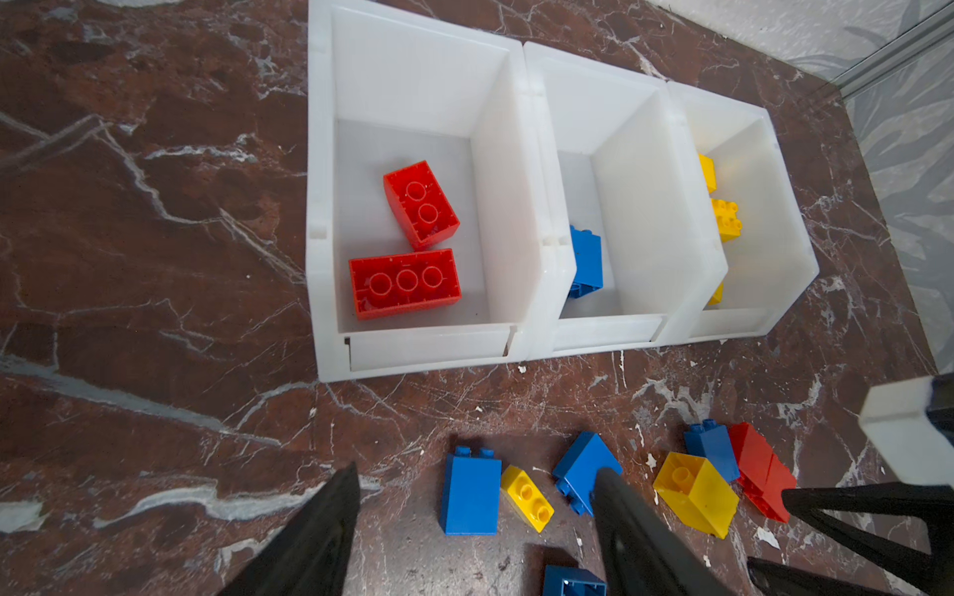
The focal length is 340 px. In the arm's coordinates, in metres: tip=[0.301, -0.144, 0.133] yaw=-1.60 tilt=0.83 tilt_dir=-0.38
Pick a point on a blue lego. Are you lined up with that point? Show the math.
Blue lego: at (472, 479)
Where the gripper would land if lowered vertically: (404, 444)
Gap right in the picture ≈ 0.038 m
Gap up in the picture ≈ -0.018 m
Picture right, in the arm's axes = (cos(yaw), sin(yaw)) = (cos(-1.60), sin(-1.60)) = (-0.029, -1.000)
Picture up, in the arm's axes = (-sin(yaw), cos(yaw)) = (1.000, -0.029)
Move = gap right * picture right + gap up * picture up = 0.038 * (-0.029, -1.000) + (-0.018) * (1.000, -0.029) = (-0.019, -0.037) m
Goal = tip + move = (0.301, -0.144) + (-0.019, -0.037) = (0.282, -0.181) m
Distance to move = sqrt((-0.019)^2 + (-0.037)^2) = 0.042 m
Lined up (within 0.02 m)? 0.042 >= 0.02, so no
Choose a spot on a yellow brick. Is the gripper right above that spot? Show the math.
Yellow brick: at (528, 499)
Where the gripper would land if lowered vertically: (404, 444)
Gap right in the picture ≈ 0.071 m
Gap up in the picture ≈ -0.030 m
Picture right, in the arm's axes = (cos(yaw), sin(yaw)) = (cos(-1.60), sin(-1.60)) = (-0.029, -1.000)
Picture up, in the arm's axes = (-sin(yaw), cos(yaw)) = (1.000, -0.029)
Move = gap right * picture right + gap up * picture up = 0.071 * (-0.029, -1.000) + (-0.030) * (1.000, -0.029) = (-0.032, -0.070) m
Goal = tip + move = (0.301, -0.144) + (-0.032, -0.070) = (0.269, -0.214) m
Distance to move = sqrt((-0.032)^2 + (-0.070)^2) = 0.077 m
Lined up (within 0.02 m)? 0.077 >= 0.02, so no
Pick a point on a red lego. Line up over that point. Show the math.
Red lego: at (419, 203)
Where the gripper would land if lowered vertically: (404, 444)
Gap right in the picture ≈ -0.003 m
Gap up in the picture ≈ 0.140 m
Picture right, in the arm's axes = (cos(yaw), sin(yaw)) = (cos(-1.60), sin(-1.60)) = (-0.029, -1.000)
Picture up, in the arm's axes = (-sin(yaw), cos(yaw)) = (1.000, -0.029)
Move = gap right * picture right + gap up * picture up = -0.003 * (-0.029, -1.000) + 0.140 * (1.000, -0.029) = (0.140, -0.001) m
Goal = tip + move = (0.301, -0.144) + (0.140, -0.001) = (0.441, -0.145) m
Distance to move = sqrt(0.140^2 + (-0.001)^2) = 0.140 m
Already lined up (within 0.02 m)? 0.140 >= 0.02, so no
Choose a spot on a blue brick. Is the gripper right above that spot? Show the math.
Blue brick: at (707, 437)
Where the gripper would land if lowered vertically: (404, 444)
Gap right in the picture ≈ 0.237 m
Gap up in the picture ≈ -0.004 m
Picture right, in the arm's axes = (cos(yaw), sin(yaw)) = (cos(-1.60), sin(-1.60)) = (-0.029, -1.000)
Picture up, in the arm's axes = (-sin(yaw), cos(yaw)) = (1.000, -0.029)
Move = gap right * picture right + gap up * picture up = 0.237 * (-0.029, -1.000) + (-0.004) * (1.000, -0.029) = (-0.011, -0.237) m
Goal = tip + move = (0.301, -0.144) + (-0.011, -0.237) = (0.290, -0.381) m
Distance to move = sqrt((-0.011)^2 + (-0.237)^2) = 0.237 m
Lined up (within 0.02 m)? 0.237 >= 0.02, so no
